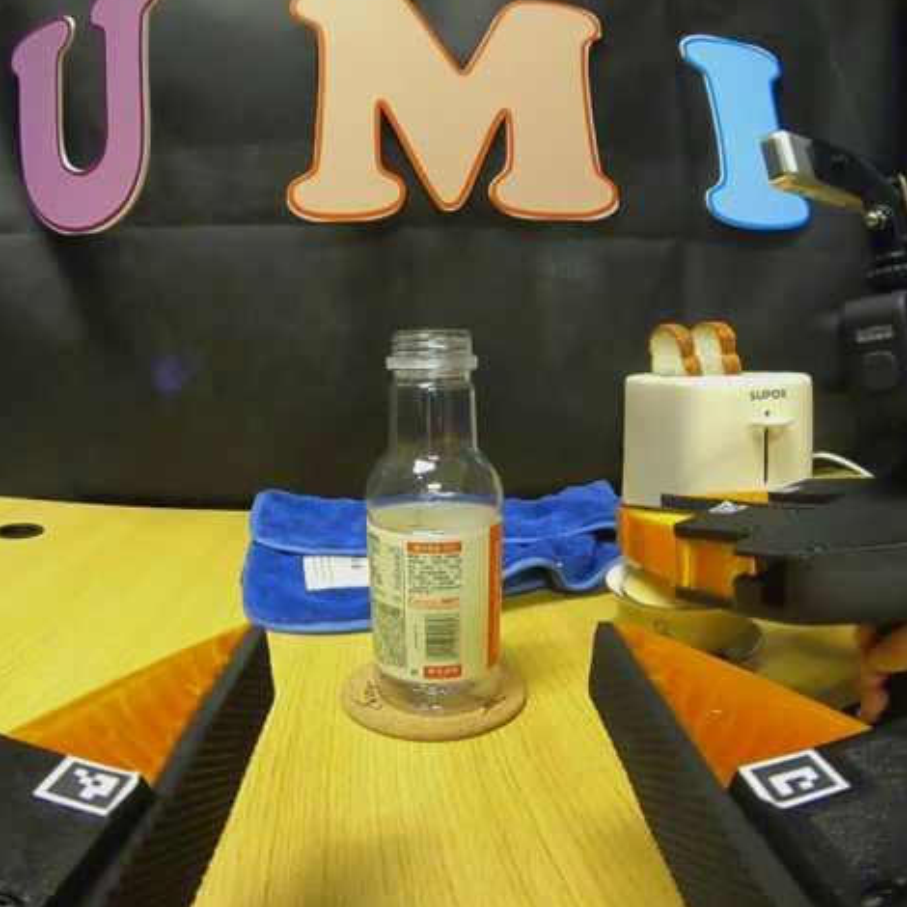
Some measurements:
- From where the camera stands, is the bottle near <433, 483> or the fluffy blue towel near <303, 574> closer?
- the bottle
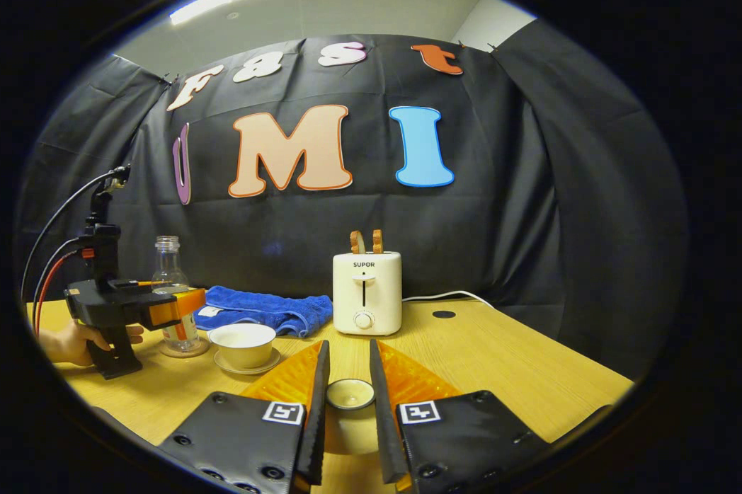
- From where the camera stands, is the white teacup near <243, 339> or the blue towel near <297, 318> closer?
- the white teacup
